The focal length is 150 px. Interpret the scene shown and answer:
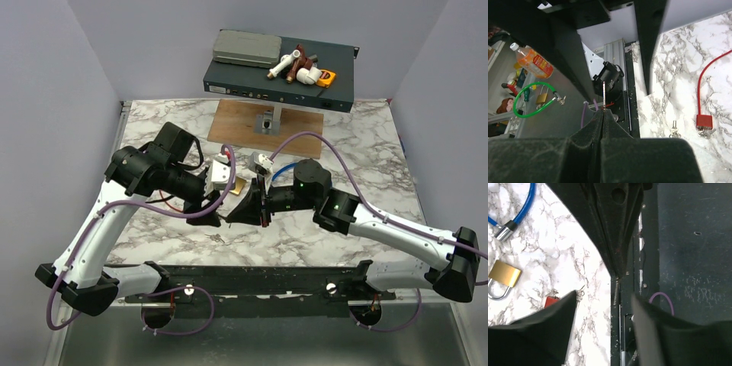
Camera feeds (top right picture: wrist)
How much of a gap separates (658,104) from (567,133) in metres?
0.323

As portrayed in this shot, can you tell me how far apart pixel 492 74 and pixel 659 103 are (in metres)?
2.342

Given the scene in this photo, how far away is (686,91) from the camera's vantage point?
429 millimetres

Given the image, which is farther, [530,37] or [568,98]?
[568,98]

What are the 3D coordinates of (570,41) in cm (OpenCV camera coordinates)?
(-3.5, -4.4, 13.1)

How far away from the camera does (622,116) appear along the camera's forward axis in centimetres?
47.1

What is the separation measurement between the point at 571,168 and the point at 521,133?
709 mm

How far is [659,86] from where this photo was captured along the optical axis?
0.475 meters

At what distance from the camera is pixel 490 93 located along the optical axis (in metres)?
1.889

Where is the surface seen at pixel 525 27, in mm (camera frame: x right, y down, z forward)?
(-53, -40, 91)

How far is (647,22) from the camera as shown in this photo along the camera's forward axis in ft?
0.300

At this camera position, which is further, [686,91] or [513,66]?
[513,66]

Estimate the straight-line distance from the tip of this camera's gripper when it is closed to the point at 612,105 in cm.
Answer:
35.8

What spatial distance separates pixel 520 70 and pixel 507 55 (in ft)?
1.023

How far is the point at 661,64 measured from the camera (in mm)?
514

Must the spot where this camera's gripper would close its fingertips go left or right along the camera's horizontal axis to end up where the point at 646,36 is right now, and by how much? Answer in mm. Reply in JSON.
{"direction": "right", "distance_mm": 30}

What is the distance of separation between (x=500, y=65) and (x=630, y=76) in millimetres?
2314

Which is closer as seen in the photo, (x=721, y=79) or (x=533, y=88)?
(x=721, y=79)

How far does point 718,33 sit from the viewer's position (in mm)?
486

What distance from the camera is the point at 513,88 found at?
28.86 inches

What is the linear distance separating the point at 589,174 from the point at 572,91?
1.932 ft

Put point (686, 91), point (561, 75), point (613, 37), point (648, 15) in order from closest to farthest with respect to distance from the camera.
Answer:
point (648, 15) < point (686, 91) < point (613, 37) < point (561, 75)

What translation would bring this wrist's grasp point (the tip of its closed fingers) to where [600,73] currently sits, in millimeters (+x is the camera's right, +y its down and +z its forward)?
(-21, -70, 247)

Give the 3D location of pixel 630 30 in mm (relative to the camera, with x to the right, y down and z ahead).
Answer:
(81, -263, 638)

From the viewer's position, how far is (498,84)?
201.9 centimetres

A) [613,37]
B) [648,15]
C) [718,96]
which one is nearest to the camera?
[648,15]

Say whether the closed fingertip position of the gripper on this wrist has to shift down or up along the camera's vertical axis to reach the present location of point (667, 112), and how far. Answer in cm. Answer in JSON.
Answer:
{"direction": "down", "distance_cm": 3.9}
